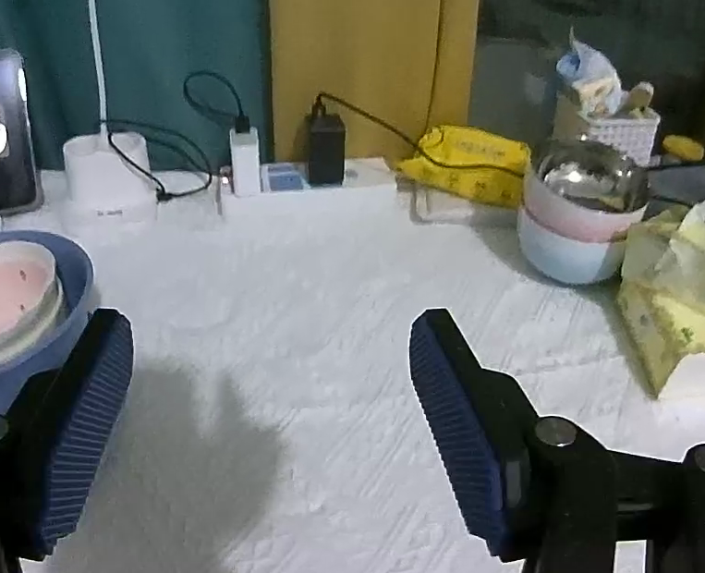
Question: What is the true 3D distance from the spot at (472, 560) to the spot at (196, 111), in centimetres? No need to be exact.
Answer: 52 cm

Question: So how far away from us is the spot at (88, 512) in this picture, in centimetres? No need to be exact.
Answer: 31 cm

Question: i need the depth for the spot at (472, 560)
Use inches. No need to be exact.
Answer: 12 in

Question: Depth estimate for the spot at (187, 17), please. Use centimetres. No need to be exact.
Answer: 52 cm

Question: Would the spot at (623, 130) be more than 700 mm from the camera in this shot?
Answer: no

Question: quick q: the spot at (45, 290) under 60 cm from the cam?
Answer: yes

